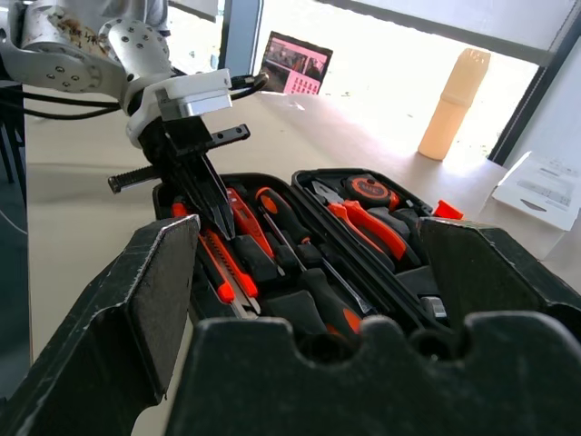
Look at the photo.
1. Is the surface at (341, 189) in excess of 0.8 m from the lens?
no
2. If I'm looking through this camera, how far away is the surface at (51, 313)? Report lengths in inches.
Maybe 9.5 in.
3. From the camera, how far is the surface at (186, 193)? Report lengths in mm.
The depth is 310 mm.
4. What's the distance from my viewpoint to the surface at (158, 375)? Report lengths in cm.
Looks like 6.7 cm.
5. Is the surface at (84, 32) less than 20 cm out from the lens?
no
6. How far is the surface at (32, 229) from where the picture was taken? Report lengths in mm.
Around 305 mm.
